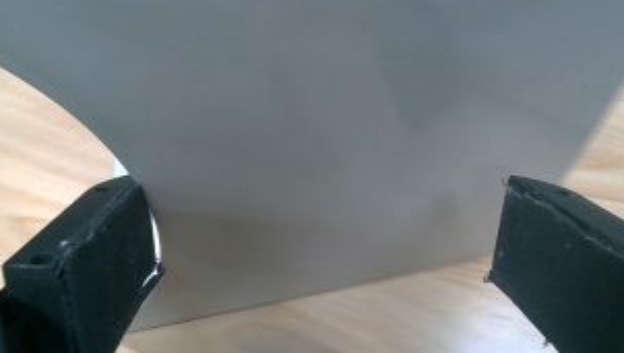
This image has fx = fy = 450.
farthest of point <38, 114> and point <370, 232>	point <38, 114>
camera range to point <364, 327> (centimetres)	13.8
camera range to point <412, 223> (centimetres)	13.0
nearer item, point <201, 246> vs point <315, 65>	point <315, 65>
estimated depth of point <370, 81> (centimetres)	9.1
